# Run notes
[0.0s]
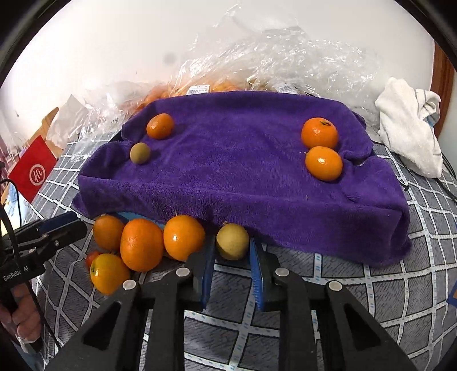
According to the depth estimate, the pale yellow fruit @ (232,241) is 108 mm from the camera.
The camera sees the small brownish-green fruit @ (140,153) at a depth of 188 mm.
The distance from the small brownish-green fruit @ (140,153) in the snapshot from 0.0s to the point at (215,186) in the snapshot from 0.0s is 107 mm.
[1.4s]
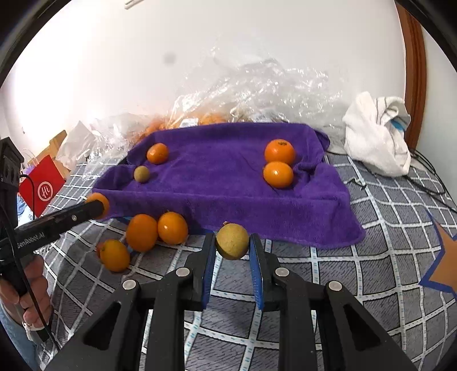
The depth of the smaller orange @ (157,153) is 286 mm.
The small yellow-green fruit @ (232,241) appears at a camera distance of 109 mm.
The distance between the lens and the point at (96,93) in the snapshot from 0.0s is 271 mm.
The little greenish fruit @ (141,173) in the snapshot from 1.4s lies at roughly 251 mm from the camera.
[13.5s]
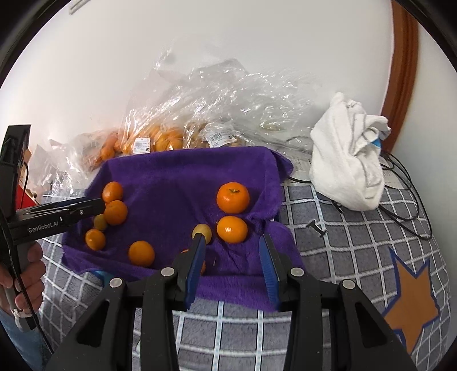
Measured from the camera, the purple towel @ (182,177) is 290 mm away.
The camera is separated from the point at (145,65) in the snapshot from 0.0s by 351 mm.
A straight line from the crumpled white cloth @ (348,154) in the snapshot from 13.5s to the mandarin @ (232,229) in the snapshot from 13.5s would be 185 mm long.
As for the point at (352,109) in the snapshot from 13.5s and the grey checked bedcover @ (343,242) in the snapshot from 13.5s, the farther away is the point at (352,109) in the snapshot from 13.5s.
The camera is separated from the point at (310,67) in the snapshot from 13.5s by 289 mm.
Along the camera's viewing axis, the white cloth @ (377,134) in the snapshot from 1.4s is 181 mm out.
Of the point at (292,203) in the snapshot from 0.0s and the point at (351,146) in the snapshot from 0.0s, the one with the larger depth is the point at (351,146) in the snapshot from 0.0s.
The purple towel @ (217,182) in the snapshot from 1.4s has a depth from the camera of 234 mm.
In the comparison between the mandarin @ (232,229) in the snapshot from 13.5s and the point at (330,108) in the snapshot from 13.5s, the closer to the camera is the mandarin @ (232,229) in the snapshot from 13.5s.
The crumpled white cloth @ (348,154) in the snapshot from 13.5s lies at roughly 198 mm from the camera.
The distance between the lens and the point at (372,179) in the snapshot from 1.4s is 200 mm.
